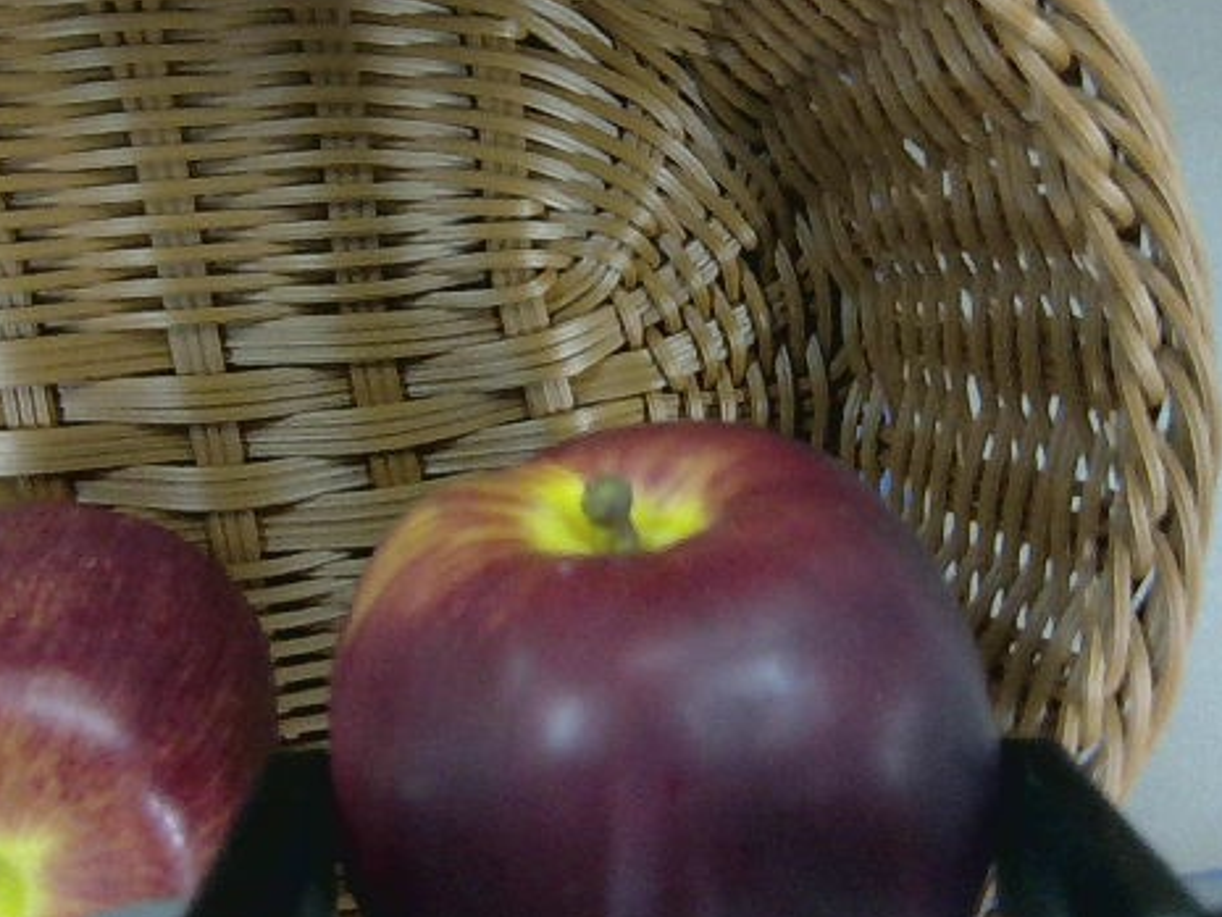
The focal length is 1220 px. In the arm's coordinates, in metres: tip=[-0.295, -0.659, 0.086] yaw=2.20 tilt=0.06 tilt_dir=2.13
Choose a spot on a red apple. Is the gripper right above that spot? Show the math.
Red apple: at (671, 731)
Spot straight below the gripper: (657, 784)
Gap right in the image ≈ -0.003 m
Gap up in the image ≈ 0.022 m
Image right, in the arm's axes = (cos(yaw), sin(yaw)) = (cos(2.20), sin(2.20)) = (-0.589, 0.808)
Image up, in the arm's axes = (-sin(yaw), cos(yaw)) = (-0.808, -0.589)
Move = gap right × image right + gap up × image up = -0.003 × (-0.589, 0.808) + 0.022 × (-0.808, -0.589) = (-0.016, -0.015) m
Target = tip + move = (-0.295, -0.659) + (-0.016, -0.015) = (-0.311, -0.674) m
Distance to move = √((-0.016)² + (-0.015)²) = 0.022 m
Lined up (within 0.02 m)? 0.022 ≥ 0.02, so no
